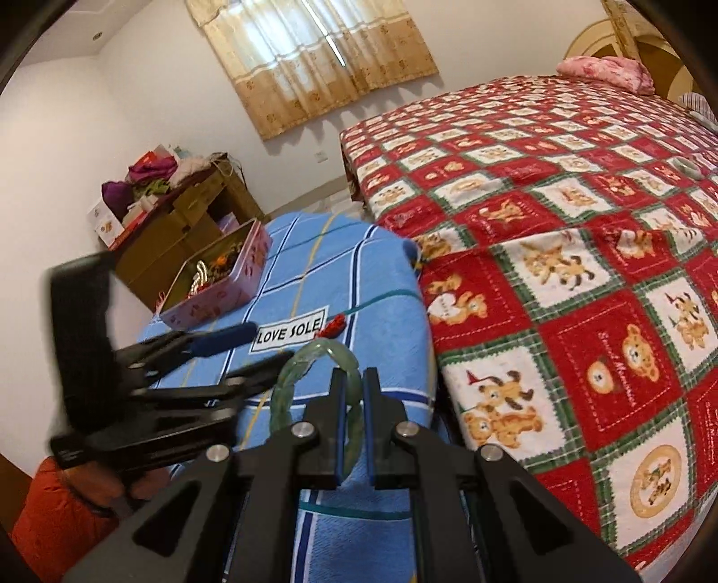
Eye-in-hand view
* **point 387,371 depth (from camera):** 17.6 centimetres
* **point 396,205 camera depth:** 37.4 centimetres
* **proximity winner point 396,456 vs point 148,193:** Point 396,456
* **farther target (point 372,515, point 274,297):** Point 274,297
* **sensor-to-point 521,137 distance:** 36.4 centimetres
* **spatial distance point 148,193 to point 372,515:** 175.8 centimetres
